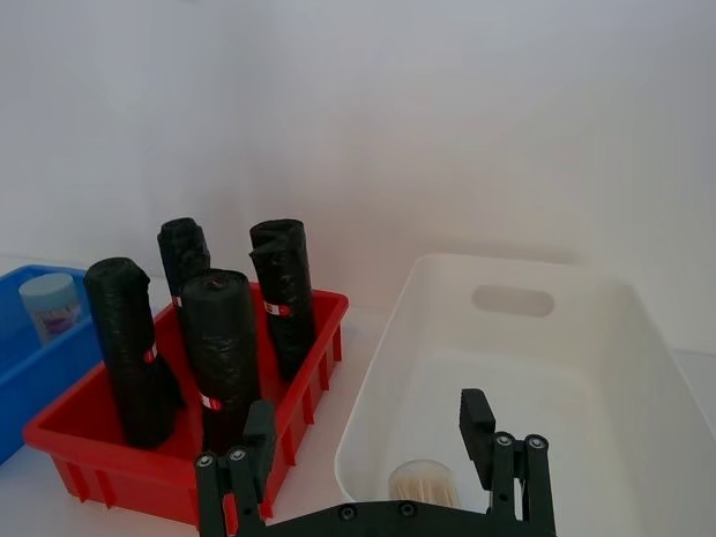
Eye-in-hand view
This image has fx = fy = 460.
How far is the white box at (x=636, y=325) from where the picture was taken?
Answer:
362mm
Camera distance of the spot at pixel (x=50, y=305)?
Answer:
464mm
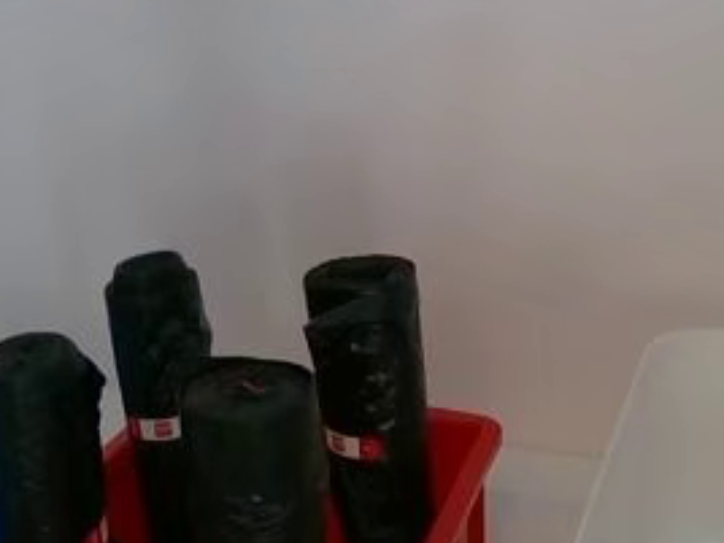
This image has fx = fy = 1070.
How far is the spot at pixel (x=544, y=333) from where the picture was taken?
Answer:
588mm
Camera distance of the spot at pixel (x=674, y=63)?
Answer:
507mm
